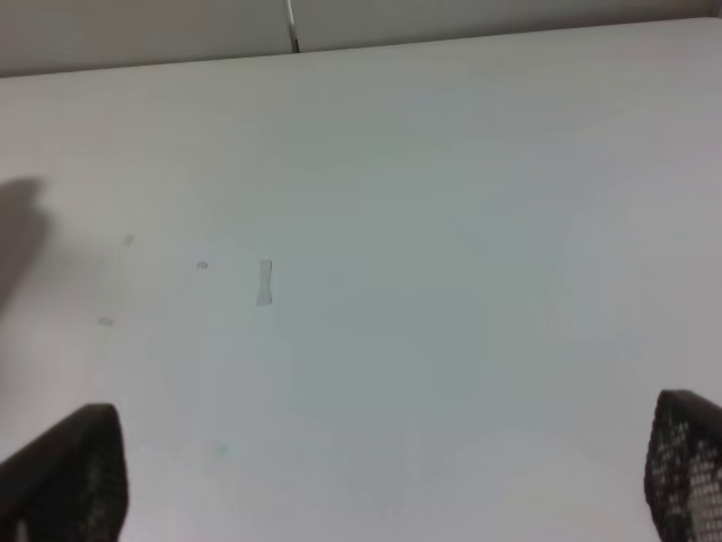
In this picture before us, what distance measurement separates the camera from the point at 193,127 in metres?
0.55

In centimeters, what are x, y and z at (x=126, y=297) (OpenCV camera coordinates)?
(-14.5, 1.6, 42.6)

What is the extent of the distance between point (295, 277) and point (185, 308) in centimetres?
6.9

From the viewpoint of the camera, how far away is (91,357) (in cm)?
39.6

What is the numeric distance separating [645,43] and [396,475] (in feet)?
1.39

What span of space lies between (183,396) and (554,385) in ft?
0.65

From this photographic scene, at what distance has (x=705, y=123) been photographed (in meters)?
0.50

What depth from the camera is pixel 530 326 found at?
15.45 inches

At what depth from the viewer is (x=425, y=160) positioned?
1.622 feet

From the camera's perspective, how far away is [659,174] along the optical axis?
0.47 metres

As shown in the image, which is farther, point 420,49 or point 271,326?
point 420,49

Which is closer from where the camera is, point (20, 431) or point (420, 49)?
point (20, 431)

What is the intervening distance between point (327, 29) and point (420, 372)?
1.150 feet

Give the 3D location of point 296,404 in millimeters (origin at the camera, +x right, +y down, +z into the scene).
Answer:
(-36, 72, 370)

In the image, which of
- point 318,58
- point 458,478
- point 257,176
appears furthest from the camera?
point 318,58

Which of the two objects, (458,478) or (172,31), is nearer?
(458,478)

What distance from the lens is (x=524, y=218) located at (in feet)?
1.47

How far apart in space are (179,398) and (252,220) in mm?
140

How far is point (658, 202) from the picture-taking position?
1.471 feet

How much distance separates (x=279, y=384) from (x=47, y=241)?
206 millimetres

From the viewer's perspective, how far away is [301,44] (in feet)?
2.01

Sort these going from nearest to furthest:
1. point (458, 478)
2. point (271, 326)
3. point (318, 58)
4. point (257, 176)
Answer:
point (458, 478), point (271, 326), point (257, 176), point (318, 58)

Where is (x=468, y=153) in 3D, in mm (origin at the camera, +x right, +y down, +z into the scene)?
(76, -85, 496)
